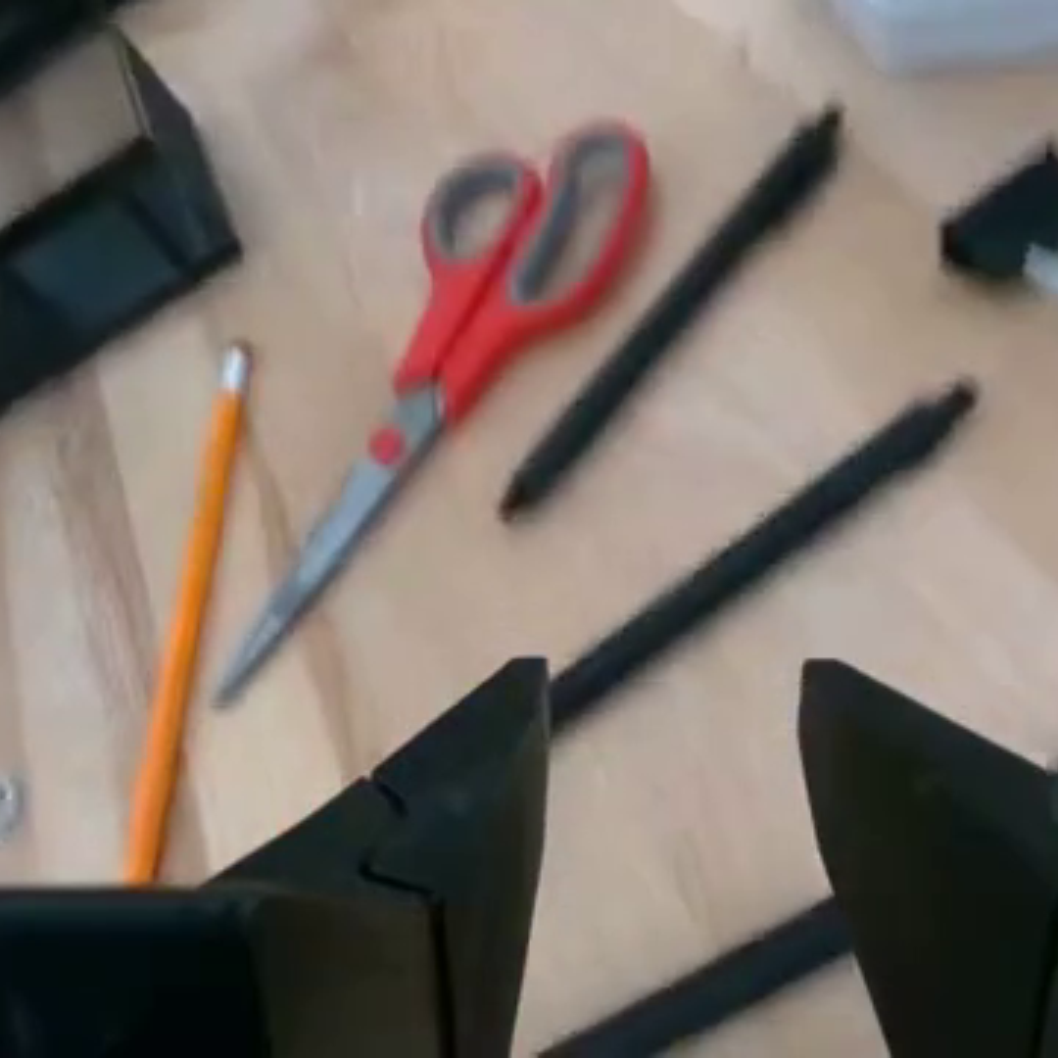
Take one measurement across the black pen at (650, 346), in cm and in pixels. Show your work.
True size ≈ 14.2 cm
Endpoints: (511, 516), (838, 120)
Apparent size = √((838 - 511)² + (516 - 120)²) = 514 px
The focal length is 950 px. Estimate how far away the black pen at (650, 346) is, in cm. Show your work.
Distance from the camera = focal length × true size / apparent size = 950 × 14.2 / 514 = 26.2 cm
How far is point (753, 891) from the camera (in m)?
0.18
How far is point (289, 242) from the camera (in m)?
0.33
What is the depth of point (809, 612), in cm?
20.2
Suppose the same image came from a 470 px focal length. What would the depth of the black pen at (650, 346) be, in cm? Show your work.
Distance from the camera = focal length × true size / apparent size = 470 × 14.2 / 514 = 13.0 cm
